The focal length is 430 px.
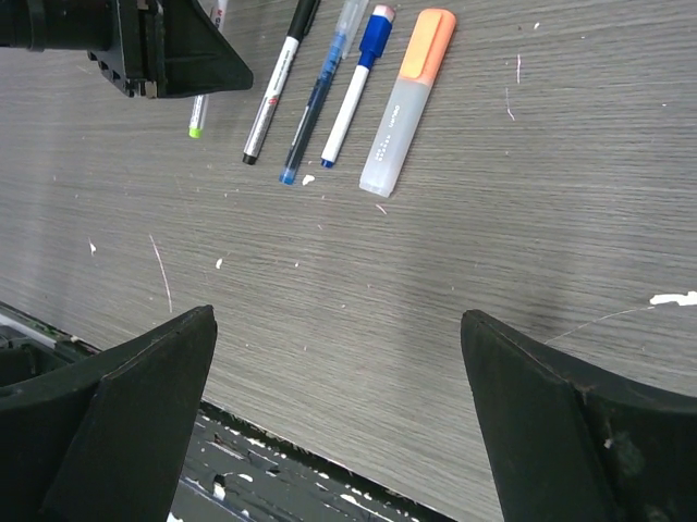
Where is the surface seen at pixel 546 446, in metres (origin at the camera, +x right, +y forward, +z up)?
(0.042, 0.088, -0.037)

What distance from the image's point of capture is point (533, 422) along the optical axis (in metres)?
0.09

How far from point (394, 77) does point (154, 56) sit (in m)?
0.15

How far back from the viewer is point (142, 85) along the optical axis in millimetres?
248

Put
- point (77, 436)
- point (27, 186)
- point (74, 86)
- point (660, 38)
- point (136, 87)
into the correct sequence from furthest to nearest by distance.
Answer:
point (27, 186) → point (74, 86) → point (136, 87) → point (660, 38) → point (77, 436)

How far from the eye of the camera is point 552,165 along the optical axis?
23.3cm

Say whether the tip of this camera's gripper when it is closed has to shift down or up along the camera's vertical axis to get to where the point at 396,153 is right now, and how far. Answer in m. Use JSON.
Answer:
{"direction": "up", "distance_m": 0.088}

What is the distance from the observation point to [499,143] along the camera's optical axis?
0.25 meters

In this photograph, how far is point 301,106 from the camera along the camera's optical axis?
321 mm

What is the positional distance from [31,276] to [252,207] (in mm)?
361

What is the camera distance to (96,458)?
0.08 metres

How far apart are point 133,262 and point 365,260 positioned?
254mm

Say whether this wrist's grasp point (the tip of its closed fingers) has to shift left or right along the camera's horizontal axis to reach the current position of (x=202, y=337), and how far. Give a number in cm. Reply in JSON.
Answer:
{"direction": "left", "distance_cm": 4.3}

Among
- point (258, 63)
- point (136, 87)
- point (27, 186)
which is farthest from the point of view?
point (27, 186)

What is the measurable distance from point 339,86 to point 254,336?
197 millimetres

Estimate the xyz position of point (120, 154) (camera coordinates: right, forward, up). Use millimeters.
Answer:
(-228, 435, 114)

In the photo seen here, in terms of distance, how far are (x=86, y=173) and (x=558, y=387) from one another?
1.697 feet

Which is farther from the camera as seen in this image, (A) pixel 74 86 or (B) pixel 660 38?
(A) pixel 74 86

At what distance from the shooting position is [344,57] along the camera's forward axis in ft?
0.99

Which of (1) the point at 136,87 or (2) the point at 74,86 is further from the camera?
(2) the point at 74,86

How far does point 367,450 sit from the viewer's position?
0.920 feet

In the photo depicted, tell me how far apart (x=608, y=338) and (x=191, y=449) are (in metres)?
0.32

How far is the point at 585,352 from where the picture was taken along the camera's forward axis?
221 mm

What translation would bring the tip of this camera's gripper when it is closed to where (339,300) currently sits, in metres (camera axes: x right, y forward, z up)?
(0.000, 0.147, -0.006)

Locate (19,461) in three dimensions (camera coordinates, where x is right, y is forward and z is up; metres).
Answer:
(-0.046, 0.061, -0.028)

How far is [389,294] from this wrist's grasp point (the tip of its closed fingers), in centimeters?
13.3
